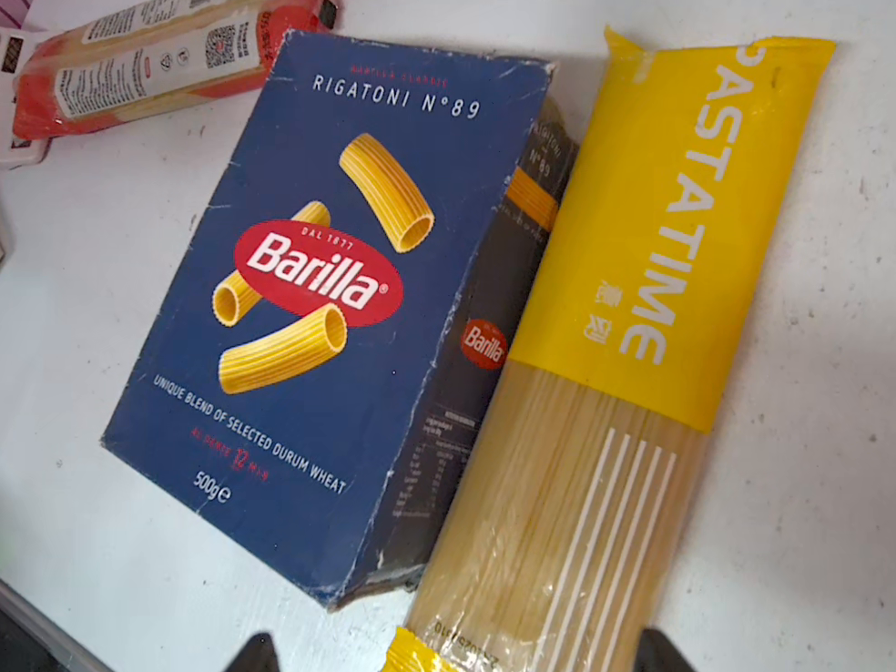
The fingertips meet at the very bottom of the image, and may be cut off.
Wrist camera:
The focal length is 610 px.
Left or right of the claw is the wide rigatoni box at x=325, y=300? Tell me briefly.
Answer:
My answer: left.
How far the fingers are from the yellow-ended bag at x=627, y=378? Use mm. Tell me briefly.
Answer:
Estimated at 151 mm.
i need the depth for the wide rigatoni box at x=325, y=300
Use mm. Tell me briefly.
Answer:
The depth is 239 mm.
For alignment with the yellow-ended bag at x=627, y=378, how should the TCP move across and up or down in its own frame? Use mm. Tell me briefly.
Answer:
Move 70 mm to the right and 34 mm down.
